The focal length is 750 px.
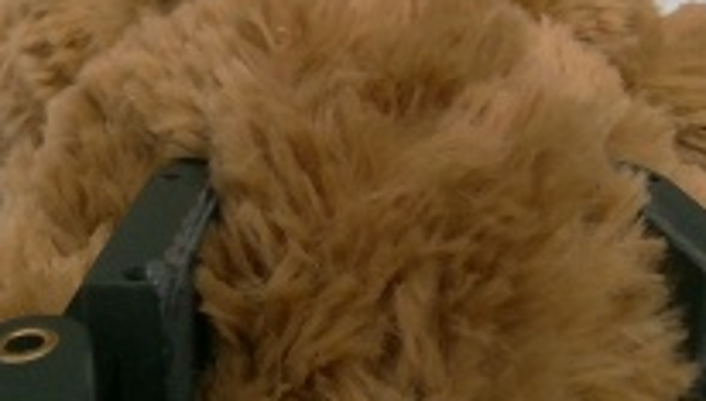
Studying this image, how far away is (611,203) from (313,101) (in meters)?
0.038

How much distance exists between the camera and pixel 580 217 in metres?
0.085

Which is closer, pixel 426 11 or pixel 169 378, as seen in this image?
pixel 169 378

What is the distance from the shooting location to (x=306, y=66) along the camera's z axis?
96 mm

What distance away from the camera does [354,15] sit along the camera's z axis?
0.100 metres

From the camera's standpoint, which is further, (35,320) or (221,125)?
(221,125)

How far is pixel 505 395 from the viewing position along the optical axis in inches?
3.07

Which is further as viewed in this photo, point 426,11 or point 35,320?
point 426,11

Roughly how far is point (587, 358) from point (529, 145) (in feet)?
0.082

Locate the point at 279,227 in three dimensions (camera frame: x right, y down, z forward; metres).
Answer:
(-0.008, 0.003, 0.085)

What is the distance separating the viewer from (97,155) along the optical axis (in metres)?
0.105

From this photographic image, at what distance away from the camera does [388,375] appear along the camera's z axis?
79mm

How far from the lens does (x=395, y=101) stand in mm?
92

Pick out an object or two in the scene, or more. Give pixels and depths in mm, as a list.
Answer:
- brown teddy bear (416, 176): 86 mm

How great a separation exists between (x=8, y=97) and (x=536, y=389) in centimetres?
13.6

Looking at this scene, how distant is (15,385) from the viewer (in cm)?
6.2

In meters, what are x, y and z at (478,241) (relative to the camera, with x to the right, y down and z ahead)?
(0.014, 0.004, 0.083)

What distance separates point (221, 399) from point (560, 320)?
0.123ft
